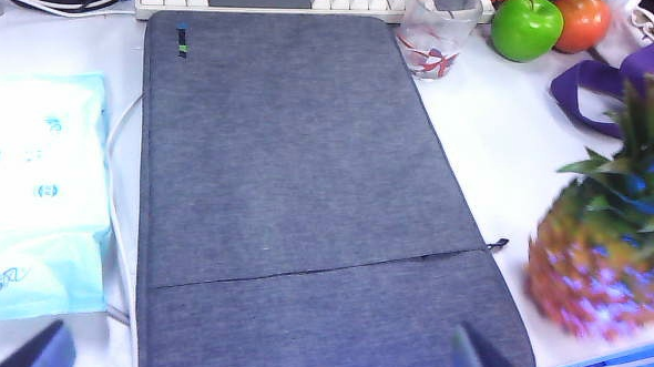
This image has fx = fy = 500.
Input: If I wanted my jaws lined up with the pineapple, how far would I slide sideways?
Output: right: 8.0 inches
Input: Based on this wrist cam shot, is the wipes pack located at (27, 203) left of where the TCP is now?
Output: yes
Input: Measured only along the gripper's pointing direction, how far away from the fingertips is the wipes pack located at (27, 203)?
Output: approximately 8.1 inches
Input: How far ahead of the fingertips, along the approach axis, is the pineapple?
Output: approximately 8.0 inches
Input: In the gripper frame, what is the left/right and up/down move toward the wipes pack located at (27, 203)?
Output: left: 7.2 inches, down: 5.2 inches
